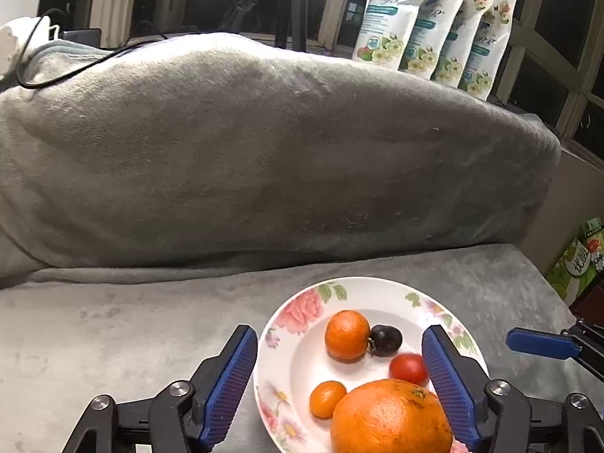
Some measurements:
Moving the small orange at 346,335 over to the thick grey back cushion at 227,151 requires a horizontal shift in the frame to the left.
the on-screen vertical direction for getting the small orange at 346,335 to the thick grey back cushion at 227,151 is up
